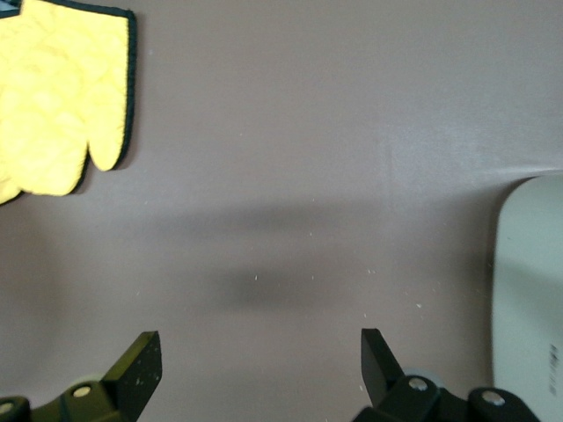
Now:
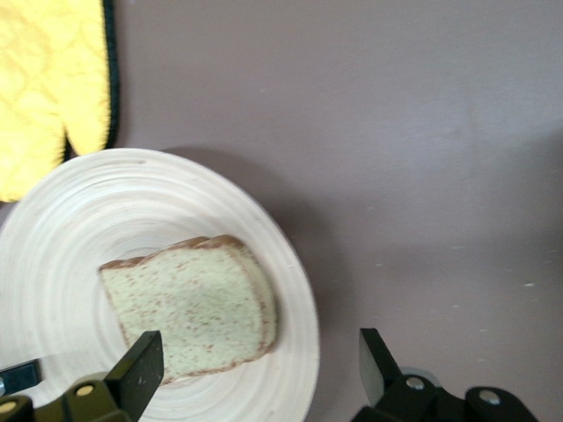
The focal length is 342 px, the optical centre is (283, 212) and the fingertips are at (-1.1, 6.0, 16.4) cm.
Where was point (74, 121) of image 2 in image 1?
[95, 139]
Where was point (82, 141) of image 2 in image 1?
[99, 155]
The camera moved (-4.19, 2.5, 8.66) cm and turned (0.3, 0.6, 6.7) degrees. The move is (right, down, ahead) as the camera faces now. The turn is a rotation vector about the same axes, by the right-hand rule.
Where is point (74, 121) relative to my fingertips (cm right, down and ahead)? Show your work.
Same point in image 1: (95, 139)
Lens distortion: small
With the camera's turn undone = (95, 139) rotated by (-0.3, -0.6, -6.7) degrees = (83, 163)
Disparity in y = 163 − 121 = 42 px
Pixels from centre = 163 − 212 = -49 px
Depth = (focal length × move down − pixels from centre × move ahead) / disparity = (342 × 2.5 − (-49) × 8.66) / 42 = (855 − (-424.34)) / 42 = 1279.34 / 42 = 30.5 cm
Right of the camera ≈ -18.9 cm
Down from the camera ≈ -8.2 cm
From the fingertips = (right, down, depth) − fingertips = (-18.9, -8.2, 30.5) − (-1.1, 6.0, 16.4) = (-17.8, -14.2, 14.1) cm
Between the fingers? no
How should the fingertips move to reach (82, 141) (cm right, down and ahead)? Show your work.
Same point in image 1: (99, 155)
Lens distortion: small
With the camera's turn undone = (99, 155) rotated by (-0.3, -0.6, -6.7) degrees = (89, 179)
Disparity in y = 179 − 141 = 38 px
Pixels from centre = 179 − 212 = -33 px
Depth = (focal length × move down − pixels from centre × move ahead) / disparity = (342 × 2.5 − (-33) × 8.66) / 38 = (855 − (-285.78)) / 38 = 1140.78 / 38 = 30.0 cm
Right of the camera ≈ -17.9 cm
Down from the camera ≈ -6.3 cm
From the fingertips = (right, down, depth) − fingertips = (-17.9, -6.3, 30.0) − (-1.1, 6.0, 16.4) = (-16.8, -12.3, 13.6) cm
Between the fingers? no
